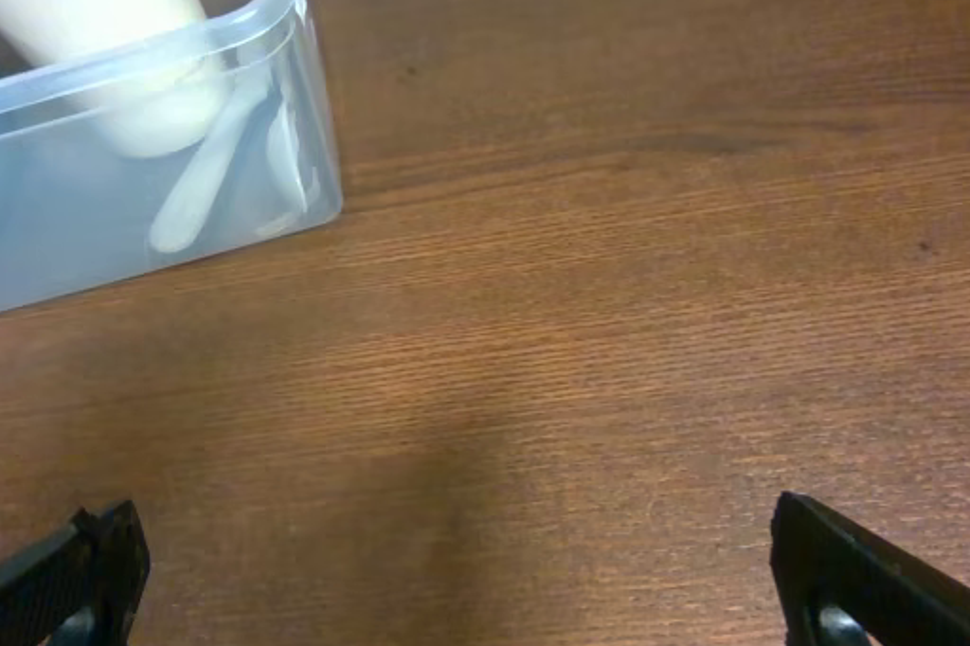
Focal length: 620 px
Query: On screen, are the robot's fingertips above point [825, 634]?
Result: yes
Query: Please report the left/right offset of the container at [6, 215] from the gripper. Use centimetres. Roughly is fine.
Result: left: 15cm
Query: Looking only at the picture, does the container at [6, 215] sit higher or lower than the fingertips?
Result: higher
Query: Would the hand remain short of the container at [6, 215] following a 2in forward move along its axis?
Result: yes
